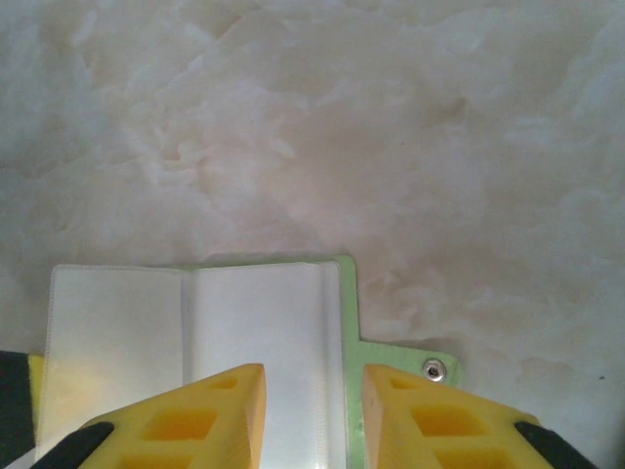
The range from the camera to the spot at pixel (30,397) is 15.2 centimetres.
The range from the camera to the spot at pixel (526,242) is 16.2 centimetres.
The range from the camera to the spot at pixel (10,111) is 26.5 centimetres.
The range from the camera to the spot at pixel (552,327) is 15.5 centimetres.
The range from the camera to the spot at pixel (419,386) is 7.8 centimetres.
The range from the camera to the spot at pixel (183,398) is 7.2 centimetres.
